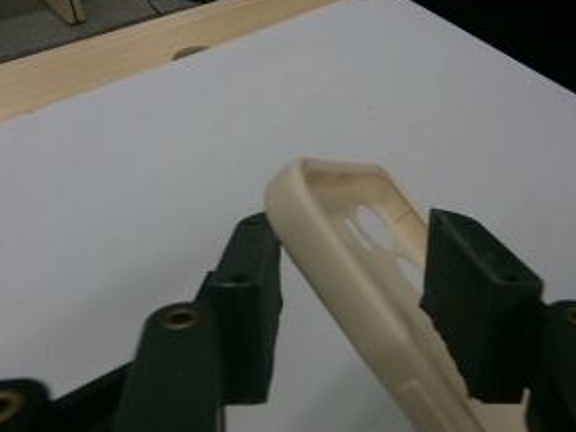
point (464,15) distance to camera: 91.4 centimeters.
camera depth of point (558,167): 33.0 centimeters.
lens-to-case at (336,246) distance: 8.2 centimeters.
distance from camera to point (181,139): 31.3 centimeters.
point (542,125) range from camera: 35.9 centimeters.
